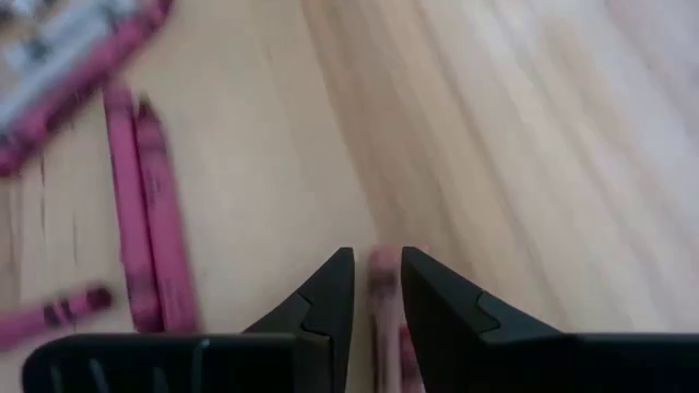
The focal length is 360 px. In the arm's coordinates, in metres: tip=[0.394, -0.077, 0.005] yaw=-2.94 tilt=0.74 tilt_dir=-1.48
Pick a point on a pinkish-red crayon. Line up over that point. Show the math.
Pinkish-red crayon: at (382, 273)
Going straight down, the gripper lands at: (377, 264)
Error right in the picture ≈ 0.001 m
Error up in the picture ≈ -0.003 m
Picture right, in the arm's axes = (cos(yaw), sin(yaw)) = (cos(-2.94), sin(-2.94)) = (-0.980, -0.200)
Picture up, in the arm's axes = (-sin(yaw), cos(yaw)) = (0.200, -0.980)
Move = error right * picture right + error up * picture up = 0.001 * (-0.980, -0.200) + (-0.003) * (0.200, -0.980) = (-0.002, 0.003) m
Target = tip + move = (0.394, -0.077) + (-0.002, 0.003) = (0.392, -0.074) m
Distance to move = sqrt((-0.002)^2 + 0.003^2) = 0.004 m
Already lined up (within 0.02 m)? 0.004 < 0.02, so yes
